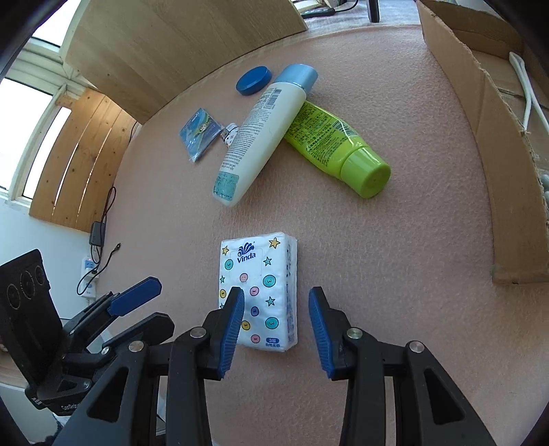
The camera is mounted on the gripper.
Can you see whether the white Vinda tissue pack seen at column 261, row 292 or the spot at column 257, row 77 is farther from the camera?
The spot at column 257, row 77, it's more distant.

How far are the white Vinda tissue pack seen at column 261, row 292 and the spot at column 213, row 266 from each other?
About 7.9 centimetres.

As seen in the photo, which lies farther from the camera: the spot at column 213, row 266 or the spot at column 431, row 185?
The spot at column 213, row 266 sits farther back.

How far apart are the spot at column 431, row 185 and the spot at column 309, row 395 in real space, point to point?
~16.4 centimetres

